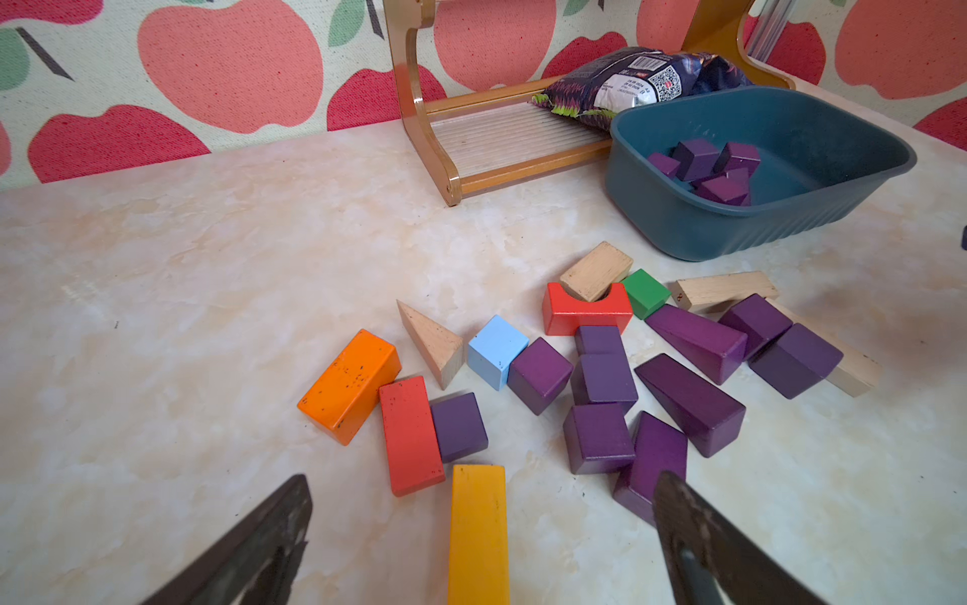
> If the robot exchanged the positions of the barcode at pixel (649, 64) and the yellow block at pixel (478, 511), would the yellow block at pixel (478, 511) appear on the left or right of the barcode at pixel (649, 64)?
right
> If the photo were rotated 90 degrees clockwise, would the yellow block at pixel (478, 511) appear below or above the barcode at pixel (649, 64)?
above
> Ranked by vertical place in the image, with rank 1 nearest the top edge, which of the brick at pixel (542, 370) or the barcode at pixel (649, 64) has the higher-numbered rank?
the brick
